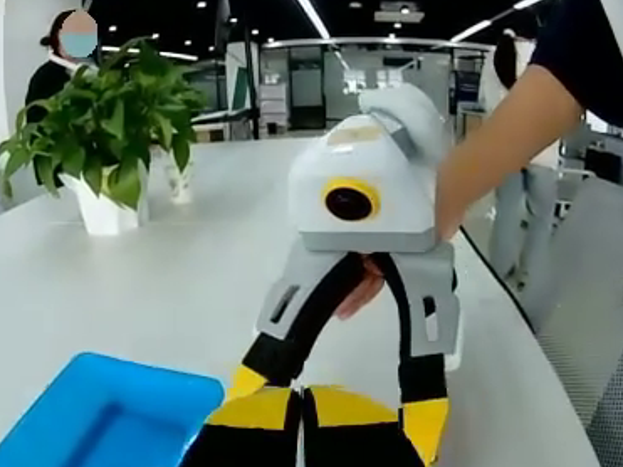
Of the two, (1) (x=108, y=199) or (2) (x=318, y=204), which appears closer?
(2) (x=318, y=204)

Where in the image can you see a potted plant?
[106, 125]

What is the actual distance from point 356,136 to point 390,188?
29 mm

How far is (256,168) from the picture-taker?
1.040m

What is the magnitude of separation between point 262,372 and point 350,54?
5790mm

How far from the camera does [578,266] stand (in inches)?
10.82

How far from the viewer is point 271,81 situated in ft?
16.962

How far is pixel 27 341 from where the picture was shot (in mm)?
282

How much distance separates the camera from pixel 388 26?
4985mm

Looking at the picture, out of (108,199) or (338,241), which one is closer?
(338,241)

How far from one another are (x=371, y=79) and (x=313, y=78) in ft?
3.109

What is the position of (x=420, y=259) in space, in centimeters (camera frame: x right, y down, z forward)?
(5.9, 1.4, 18.4)

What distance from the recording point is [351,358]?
290 millimetres

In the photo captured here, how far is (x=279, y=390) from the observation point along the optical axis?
111mm

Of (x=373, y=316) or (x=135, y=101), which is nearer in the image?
(x=373, y=316)

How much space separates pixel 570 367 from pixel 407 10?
233.34 inches

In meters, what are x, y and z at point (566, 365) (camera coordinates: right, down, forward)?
(0.232, 0.119, 0.243)

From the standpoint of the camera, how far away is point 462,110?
5.253 m
